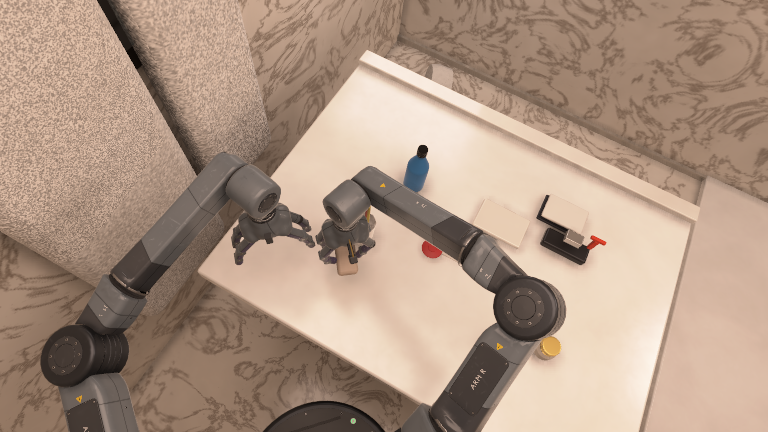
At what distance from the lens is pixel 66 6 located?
79.7cm

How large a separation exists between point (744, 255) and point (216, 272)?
263.7cm

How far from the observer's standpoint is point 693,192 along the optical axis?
2607 millimetres

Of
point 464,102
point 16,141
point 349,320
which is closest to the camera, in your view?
point 16,141

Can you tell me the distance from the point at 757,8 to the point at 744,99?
18.61 inches

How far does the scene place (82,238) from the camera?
110.2 cm

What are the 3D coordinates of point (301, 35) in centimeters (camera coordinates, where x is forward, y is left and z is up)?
(179.4, 32.6, 71.4)

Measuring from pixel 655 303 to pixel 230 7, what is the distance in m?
1.456

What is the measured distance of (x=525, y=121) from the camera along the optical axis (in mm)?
2732

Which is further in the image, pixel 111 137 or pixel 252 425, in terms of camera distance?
pixel 252 425

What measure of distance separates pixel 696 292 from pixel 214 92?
94.72 inches

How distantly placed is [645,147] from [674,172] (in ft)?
0.724

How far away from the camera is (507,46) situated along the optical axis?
8.479 ft

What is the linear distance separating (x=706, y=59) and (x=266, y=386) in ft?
8.194

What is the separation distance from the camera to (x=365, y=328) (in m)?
1.242

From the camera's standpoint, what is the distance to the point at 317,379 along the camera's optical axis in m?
2.010

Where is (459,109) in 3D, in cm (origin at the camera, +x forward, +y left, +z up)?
(157.5, -26.2, 37.0)

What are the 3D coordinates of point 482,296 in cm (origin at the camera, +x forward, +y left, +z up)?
(130.8, -28.4, -23.2)

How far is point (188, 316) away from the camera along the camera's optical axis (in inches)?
81.97

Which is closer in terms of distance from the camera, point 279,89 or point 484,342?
point 484,342

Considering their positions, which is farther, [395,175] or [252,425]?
[252,425]

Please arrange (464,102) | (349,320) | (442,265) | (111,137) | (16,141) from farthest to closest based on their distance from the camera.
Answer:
(464,102), (442,265), (349,320), (111,137), (16,141)

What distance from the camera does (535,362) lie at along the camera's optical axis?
123.9 cm
